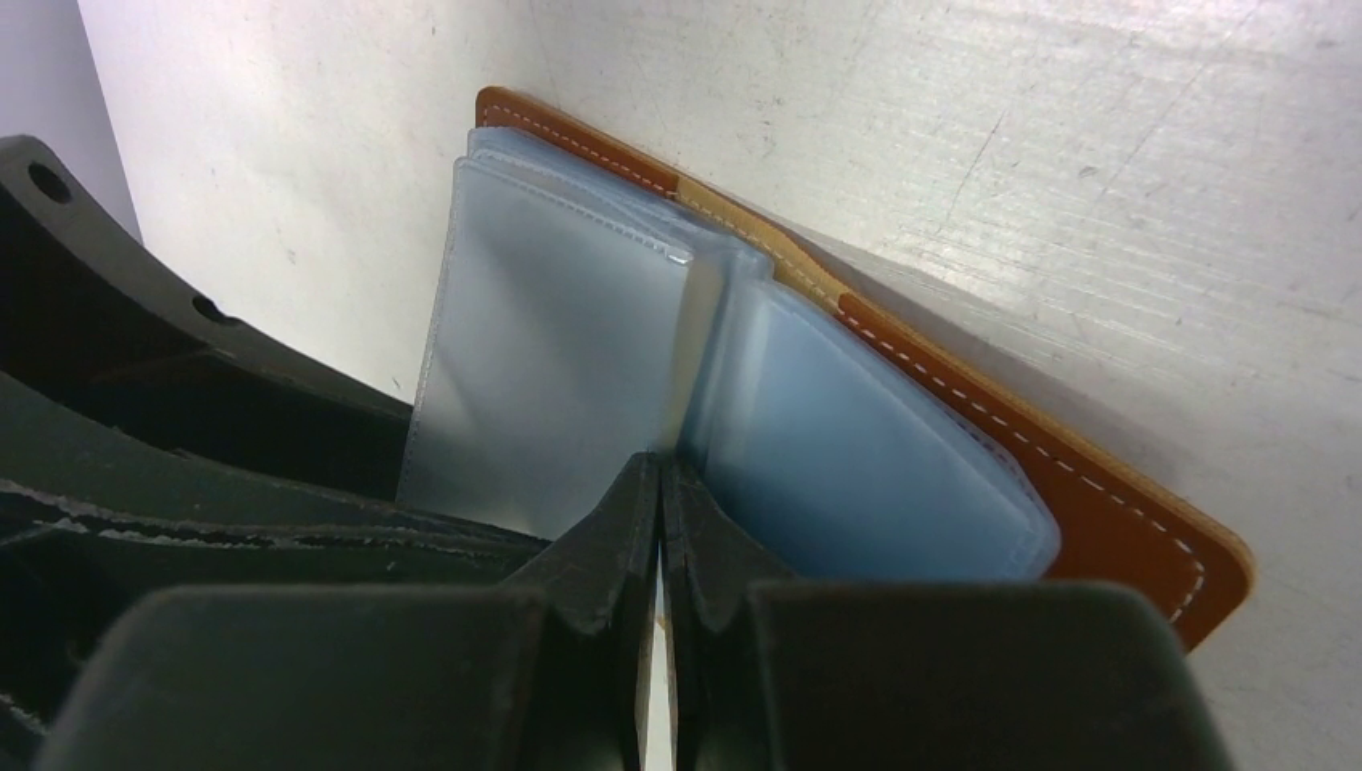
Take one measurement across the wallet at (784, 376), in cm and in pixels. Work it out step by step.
Real span ≈ 12.5 cm
Opposite edges: (437, 292), (1113, 457)
Apparent span = √((1113 - 437)² + (457 - 292)²) = 696 px
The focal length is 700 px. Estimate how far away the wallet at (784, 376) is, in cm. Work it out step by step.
Depth = focal length × real span / apparent span = 700 × 12.5 / 696 = 12.6 cm
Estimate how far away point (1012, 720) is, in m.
0.030
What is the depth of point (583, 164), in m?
0.138
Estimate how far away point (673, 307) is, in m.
0.128
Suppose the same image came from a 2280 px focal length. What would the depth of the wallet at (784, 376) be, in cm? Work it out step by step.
Depth = focal length × real span / apparent span = 2280 × 12.5 / 696 = 40.9 cm
